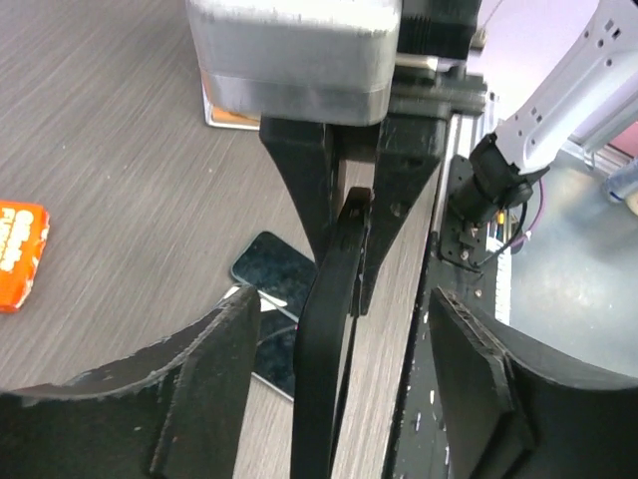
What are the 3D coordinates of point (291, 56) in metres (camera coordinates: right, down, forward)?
(-0.005, -0.036, 0.085)

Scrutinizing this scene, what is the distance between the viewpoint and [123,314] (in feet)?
1.41

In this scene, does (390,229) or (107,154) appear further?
(107,154)

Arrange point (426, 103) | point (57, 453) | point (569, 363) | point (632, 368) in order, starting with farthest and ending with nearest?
1. point (632, 368)
2. point (426, 103)
3. point (569, 363)
4. point (57, 453)

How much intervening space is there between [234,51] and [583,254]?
0.73 m

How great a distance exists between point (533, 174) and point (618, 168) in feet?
1.50

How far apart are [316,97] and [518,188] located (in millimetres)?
477

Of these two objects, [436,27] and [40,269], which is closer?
[436,27]

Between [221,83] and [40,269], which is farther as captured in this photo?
[40,269]

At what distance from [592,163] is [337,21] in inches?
34.77

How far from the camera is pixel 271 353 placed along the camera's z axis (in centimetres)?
44.2

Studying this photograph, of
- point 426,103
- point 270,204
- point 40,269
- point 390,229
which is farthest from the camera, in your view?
point 270,204

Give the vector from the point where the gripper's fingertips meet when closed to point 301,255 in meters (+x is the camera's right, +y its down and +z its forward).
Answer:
(-0.030, 0.000, 0.356)

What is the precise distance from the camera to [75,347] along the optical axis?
0.40 m

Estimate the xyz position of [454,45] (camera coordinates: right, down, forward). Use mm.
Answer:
(28, -39, 85)

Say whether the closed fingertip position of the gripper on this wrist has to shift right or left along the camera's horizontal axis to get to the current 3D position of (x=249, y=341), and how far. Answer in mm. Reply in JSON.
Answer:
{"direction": "left", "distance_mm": 33}

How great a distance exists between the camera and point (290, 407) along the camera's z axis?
0.43 meters

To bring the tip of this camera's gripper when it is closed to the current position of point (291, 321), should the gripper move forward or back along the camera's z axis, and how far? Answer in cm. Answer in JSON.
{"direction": "forward", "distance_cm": 31.5}

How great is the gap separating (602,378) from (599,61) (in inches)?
15.72

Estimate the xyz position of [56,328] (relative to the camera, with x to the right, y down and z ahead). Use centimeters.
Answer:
(-23.5, 8.0, 40.7)

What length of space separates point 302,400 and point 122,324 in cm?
34.9

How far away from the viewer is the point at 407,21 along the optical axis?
85 mm

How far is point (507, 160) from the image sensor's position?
0.49m

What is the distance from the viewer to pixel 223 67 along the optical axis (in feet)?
0.29

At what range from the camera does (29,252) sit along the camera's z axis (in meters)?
0.41

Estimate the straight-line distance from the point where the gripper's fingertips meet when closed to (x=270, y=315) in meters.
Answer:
0.32

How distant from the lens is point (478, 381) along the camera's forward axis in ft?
0.31
